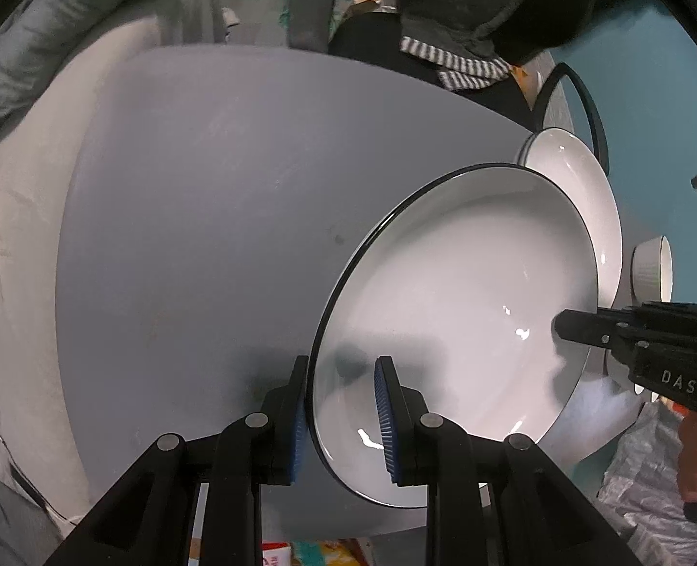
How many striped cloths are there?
Just one
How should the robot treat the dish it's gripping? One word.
Gently
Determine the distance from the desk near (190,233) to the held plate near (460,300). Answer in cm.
14.5 cm
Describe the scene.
A black gripper holds a large white dish with a dark rim over a smooth grey table. More white dishes sit near the table's right edge, and a second black gripper reaches in from that side. Fabric and assorted clutter surround the table.
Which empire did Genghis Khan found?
The Mongol Empire
